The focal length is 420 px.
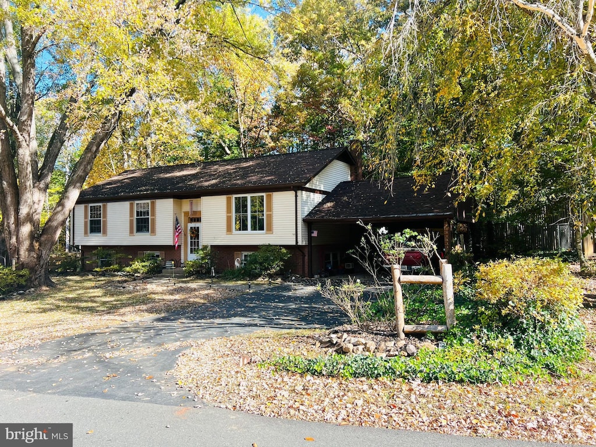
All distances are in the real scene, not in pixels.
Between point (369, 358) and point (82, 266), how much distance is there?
22267 millimetres

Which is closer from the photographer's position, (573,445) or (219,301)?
(573,445)

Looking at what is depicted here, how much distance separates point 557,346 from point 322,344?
3.48 m

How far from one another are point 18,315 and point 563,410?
481 inches

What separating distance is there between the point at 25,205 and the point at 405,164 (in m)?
19.1

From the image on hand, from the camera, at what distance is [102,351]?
7.38 m

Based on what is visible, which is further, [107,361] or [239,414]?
[107,361]

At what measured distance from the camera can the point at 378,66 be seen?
8.98 meters

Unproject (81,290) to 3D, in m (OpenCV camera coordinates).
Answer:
(-8.28, 2.55, 15.97)

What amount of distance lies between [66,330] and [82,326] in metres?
0.45

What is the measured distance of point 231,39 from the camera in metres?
16.7

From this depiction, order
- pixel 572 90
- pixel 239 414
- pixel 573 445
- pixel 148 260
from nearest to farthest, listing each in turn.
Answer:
1. pixel 573 445
2. pixel 239 414
3. pixel 572 90
4. pixel 148 260

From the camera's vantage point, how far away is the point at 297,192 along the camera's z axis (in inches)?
723

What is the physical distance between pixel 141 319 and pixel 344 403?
6799mm

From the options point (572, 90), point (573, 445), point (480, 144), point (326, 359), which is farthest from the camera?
point (480, 144)

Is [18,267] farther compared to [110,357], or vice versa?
[18,267]

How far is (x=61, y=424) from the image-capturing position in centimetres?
439

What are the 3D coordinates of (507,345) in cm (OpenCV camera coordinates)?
(299, 174, 595)

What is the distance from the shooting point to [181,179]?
2297cm

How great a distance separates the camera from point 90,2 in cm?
1198

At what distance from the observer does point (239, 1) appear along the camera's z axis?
604 inches

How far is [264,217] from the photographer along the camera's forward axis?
1916 cm

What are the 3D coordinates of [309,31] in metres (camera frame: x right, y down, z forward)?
(0.72, -12.14, 26.33)
